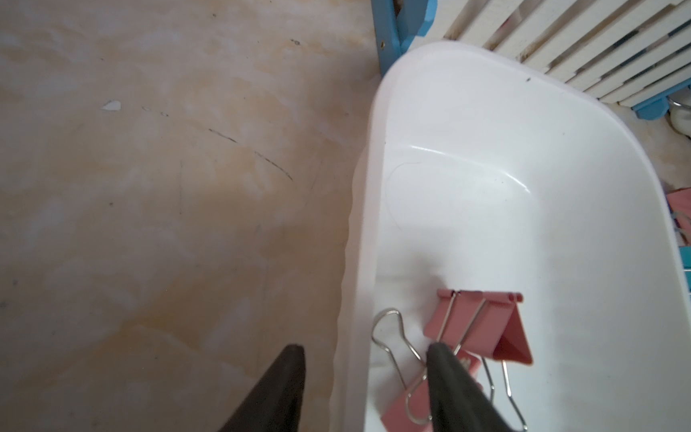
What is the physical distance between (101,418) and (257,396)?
82 millimetres

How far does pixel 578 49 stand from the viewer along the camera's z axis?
18.0 centimetres

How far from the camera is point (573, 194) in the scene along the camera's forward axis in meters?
0.17

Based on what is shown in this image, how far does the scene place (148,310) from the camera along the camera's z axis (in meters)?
0.12

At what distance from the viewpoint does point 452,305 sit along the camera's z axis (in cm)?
13.7

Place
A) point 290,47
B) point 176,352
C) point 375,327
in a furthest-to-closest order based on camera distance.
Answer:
point 290,47, point 375,327, point 176,352

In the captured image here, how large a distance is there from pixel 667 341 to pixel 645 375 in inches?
0.76

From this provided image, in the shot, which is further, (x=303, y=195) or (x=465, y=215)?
(x=465, y=215)

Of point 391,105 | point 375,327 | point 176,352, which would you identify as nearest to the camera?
point 391,105

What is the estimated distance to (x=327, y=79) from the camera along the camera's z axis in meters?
0.17

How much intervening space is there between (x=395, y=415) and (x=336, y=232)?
8.7 centimetres

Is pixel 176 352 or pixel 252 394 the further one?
pixel 176 352

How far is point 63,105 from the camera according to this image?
0.414 feet

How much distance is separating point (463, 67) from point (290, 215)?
0.11m

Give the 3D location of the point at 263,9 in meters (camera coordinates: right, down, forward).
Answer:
(-0.050, -0.118, 0.164)

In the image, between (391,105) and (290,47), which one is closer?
(391,105)

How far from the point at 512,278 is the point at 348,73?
0.16m

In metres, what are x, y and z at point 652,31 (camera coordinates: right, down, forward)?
(0.209, -0.117, 0.166)

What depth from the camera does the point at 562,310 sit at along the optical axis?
166 mm

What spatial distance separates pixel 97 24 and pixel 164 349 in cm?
14.9

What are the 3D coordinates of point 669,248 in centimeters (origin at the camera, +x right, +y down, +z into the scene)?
(16.3, 1.5, 12.6)

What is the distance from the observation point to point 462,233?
16.4 cm

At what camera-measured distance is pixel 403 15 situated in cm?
15.4
